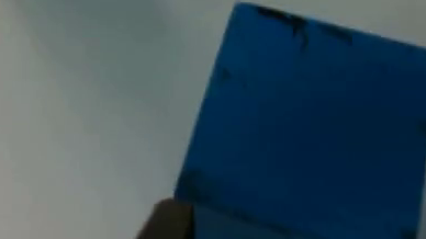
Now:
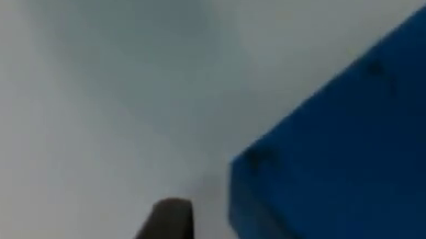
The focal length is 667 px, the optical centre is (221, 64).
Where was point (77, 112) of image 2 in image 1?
[64, 86]
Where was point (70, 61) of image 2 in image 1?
[56, 48]
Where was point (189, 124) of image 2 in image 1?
[153, 89]
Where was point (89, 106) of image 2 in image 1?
[73, 81]
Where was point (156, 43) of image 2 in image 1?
[123, 29]
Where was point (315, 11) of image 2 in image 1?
out of view
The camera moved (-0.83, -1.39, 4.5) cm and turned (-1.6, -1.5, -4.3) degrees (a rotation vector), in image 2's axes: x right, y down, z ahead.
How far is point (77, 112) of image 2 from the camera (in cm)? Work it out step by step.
Match in image 1: (64, 86)
Lens distortion: small
Without the rotation = (64, 86) rotated by (1.6, 1.5, 4.3) degrees = (82, 56)
Shift in y = 56 − 112 = -56 px
Pixels from centre = 56 − 64 = -8 px
Depth = (focal length × move down − pixels from centre × move ahead) ÷ shift = (667 × (-1.39) − (-8) × 4.5) ÷ (-56) = (-927.13 − (-36)) ÷ (-56) = -891.13 ÷ (-56) = 15.9 cm
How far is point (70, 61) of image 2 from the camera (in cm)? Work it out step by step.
Match in image 1: (56, 48)
Lens distortion: small
Without the rotation = (56, 48) rotated by (1.6, 1.5, 4.3) degrees = (77, 18)
Shift in y = 18 − 61 = -43 px
Pixels from centre = 18 − 64 = -46 px
Depth = (focal length × move down − pixels from centre × move ahead) ÷ shift = (667 × (-1.39) − (-46) × 4.5) ÷ (-43) = (-927.13 − (-207)) ÷ (-43) = -720.13 ÷ (-43) = 16.7 cm
